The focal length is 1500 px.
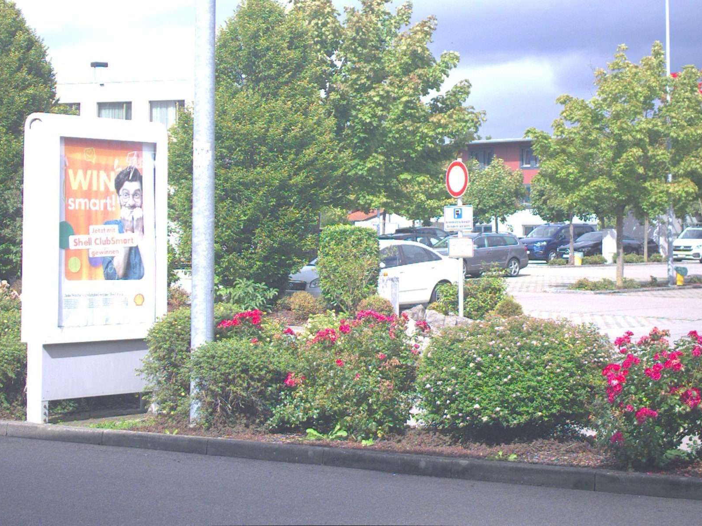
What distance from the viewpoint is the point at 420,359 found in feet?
36.1

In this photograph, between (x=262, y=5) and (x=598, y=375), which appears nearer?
(x=598, y=375)

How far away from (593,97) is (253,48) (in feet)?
45.9

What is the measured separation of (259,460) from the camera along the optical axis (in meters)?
10.7

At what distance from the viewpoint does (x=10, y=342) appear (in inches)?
543

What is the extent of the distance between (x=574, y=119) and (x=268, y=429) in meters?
28.4

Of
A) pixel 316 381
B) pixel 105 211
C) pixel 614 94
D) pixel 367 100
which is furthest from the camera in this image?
pixel 614 94

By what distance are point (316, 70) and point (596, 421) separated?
58.2 ft

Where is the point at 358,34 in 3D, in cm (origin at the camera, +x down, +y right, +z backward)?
(-468, 15, -3098)

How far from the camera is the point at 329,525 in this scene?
27.1ft

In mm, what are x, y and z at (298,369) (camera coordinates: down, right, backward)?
(826, -411, -11728)

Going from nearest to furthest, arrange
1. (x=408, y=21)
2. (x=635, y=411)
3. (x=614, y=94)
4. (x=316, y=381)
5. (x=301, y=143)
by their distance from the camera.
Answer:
(x=635, y=411) → (x=316, y=381) → (x=301, y=143) → (x=408, y=21) → (x=614, y=94)

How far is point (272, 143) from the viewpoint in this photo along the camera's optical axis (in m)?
26.4

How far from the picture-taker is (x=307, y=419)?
37.7 ft

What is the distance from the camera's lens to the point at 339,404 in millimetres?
11144

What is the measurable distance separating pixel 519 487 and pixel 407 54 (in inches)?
939

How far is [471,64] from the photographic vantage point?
31209mm

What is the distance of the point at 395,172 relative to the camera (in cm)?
2953

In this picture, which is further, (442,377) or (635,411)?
(442,377)

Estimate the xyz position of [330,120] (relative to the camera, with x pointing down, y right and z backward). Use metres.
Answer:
(-2.53, -0.37, -26.83)

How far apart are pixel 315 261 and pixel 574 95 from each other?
1627cm

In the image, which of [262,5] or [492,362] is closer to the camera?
[492,362]

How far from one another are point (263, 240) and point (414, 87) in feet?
20.6
